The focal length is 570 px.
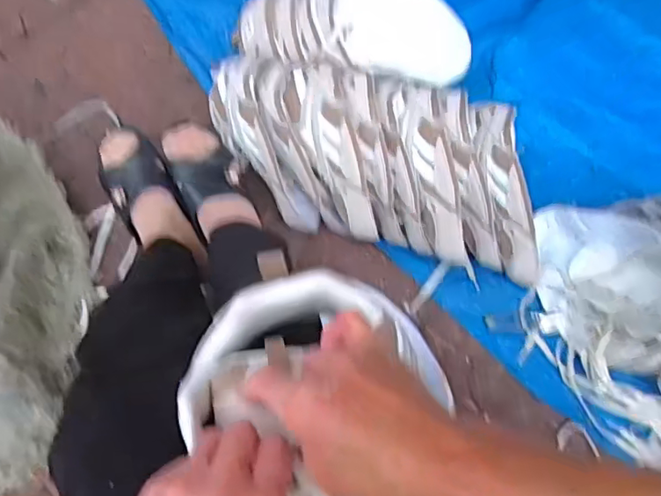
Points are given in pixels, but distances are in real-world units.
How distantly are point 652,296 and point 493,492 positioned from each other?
1.880 feet

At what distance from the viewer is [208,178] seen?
0.703 meters

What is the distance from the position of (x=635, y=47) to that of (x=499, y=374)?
0.619 m

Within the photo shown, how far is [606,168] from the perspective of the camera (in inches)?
33.61

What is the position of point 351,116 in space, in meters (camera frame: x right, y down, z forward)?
(0.025, -0.159, 0.686)

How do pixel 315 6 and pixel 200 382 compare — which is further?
pixel 315 6

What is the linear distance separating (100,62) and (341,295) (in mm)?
730

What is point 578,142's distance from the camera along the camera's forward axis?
0.869 metres

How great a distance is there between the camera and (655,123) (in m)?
0.916

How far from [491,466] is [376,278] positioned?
548mm

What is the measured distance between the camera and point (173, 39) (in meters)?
0.905

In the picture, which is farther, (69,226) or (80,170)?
(80,170)

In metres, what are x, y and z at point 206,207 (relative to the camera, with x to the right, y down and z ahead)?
(-0.152, -0.050, 0.692)

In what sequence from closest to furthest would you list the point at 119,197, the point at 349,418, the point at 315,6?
the point at 349,418
the point at 119,197
the point at 315,6

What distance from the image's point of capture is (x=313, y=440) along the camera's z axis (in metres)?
0.255

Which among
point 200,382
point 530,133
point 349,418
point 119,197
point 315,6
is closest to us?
point 349,418

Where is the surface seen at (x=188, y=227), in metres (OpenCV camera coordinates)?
(-0.173, -0.025, 0.693)

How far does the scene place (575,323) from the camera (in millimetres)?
746

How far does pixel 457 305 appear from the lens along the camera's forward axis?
2.495ft

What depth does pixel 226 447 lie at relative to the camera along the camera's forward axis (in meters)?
0.274

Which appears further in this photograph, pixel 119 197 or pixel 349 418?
pixel 119 197

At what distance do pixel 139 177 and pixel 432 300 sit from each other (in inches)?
16.16

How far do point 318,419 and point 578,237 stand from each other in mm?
628
